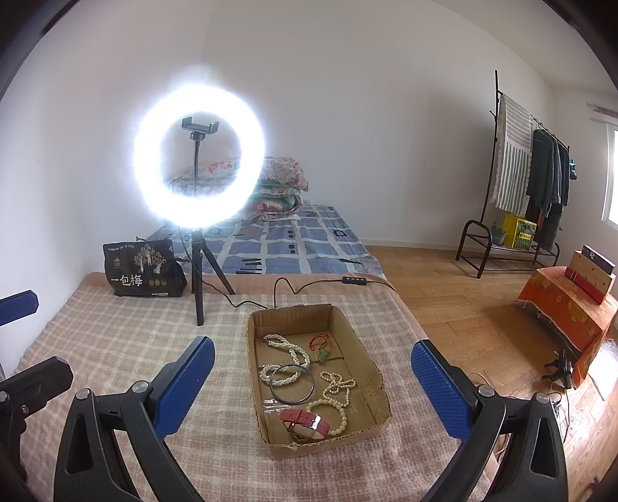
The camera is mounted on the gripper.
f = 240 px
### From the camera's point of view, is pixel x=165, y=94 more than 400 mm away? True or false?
true

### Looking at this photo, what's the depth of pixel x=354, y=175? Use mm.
about 1608 mm

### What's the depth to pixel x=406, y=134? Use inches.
about 57.9 in

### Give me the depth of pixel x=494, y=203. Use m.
about 1.362 m

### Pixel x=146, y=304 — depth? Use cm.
about 49.0 cm

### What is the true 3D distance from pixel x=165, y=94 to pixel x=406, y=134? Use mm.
about 1618 mm

